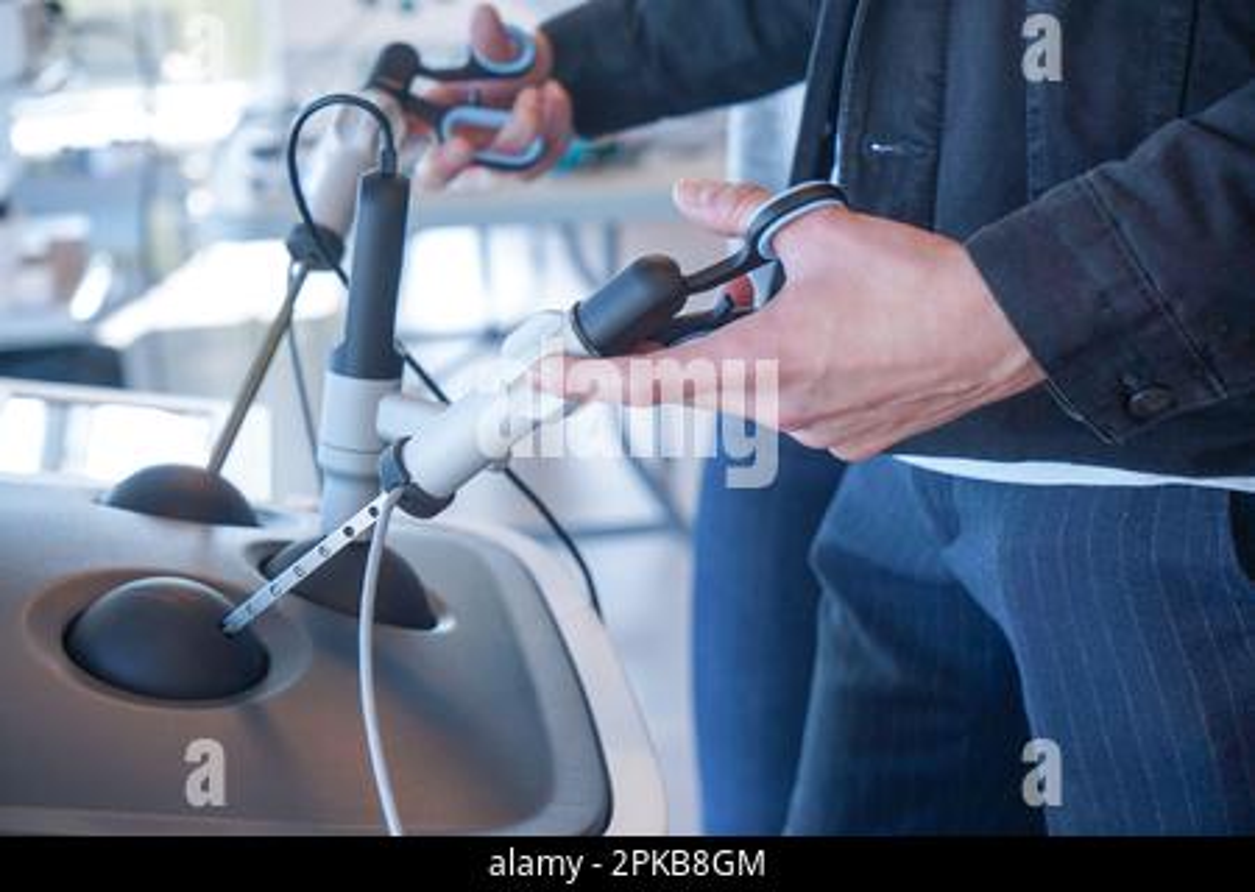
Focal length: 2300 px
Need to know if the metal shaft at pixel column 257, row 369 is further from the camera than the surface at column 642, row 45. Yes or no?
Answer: No
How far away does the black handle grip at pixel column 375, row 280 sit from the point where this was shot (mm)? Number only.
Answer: 991
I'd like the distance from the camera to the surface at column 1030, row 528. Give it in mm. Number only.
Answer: 1092
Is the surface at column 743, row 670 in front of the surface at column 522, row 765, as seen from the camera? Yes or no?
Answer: No
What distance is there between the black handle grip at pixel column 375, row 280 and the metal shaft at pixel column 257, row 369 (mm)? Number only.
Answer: 164
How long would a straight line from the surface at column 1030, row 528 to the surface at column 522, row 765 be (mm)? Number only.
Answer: 286
